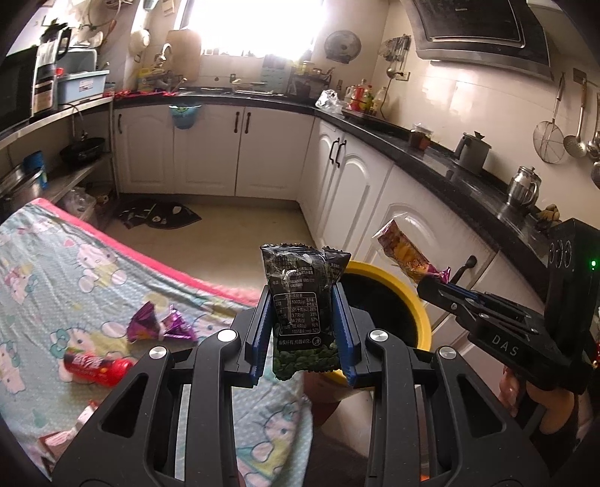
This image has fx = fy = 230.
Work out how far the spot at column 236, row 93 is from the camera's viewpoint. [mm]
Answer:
It's 1165 mm away.
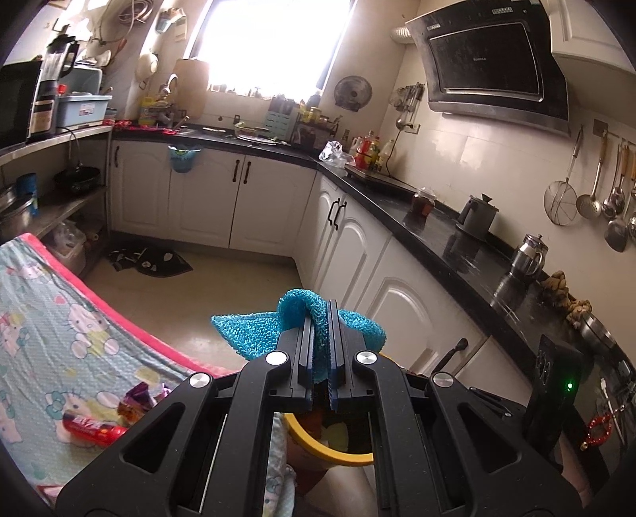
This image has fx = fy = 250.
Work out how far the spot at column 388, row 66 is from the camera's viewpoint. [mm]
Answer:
It's 1530 mm away.
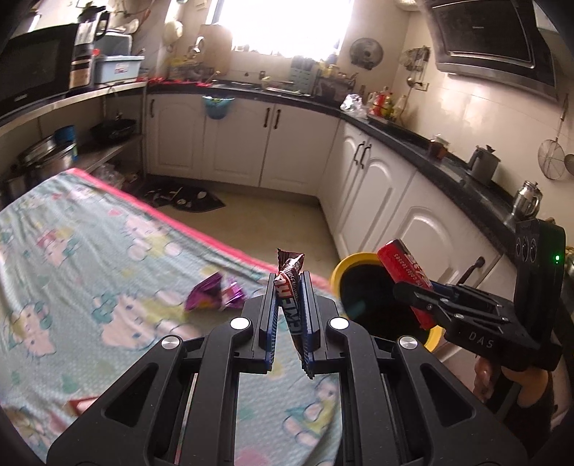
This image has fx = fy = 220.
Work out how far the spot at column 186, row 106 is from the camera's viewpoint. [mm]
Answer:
It's 1098 mm away.
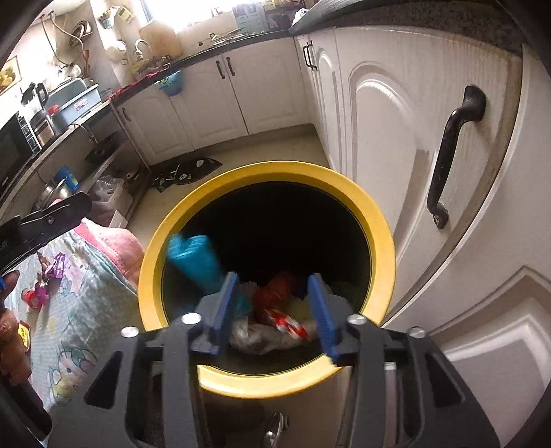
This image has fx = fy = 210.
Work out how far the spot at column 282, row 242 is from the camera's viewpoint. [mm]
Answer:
It's 353 mm away.
